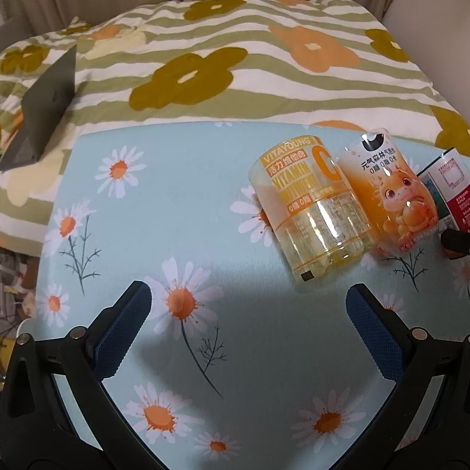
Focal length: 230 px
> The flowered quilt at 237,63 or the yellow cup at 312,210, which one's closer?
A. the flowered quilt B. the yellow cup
B. the yellow cup
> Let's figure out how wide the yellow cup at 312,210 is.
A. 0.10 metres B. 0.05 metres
B. 0.05 metres
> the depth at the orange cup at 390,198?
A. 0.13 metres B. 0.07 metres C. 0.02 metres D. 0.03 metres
A. 0.13 metres
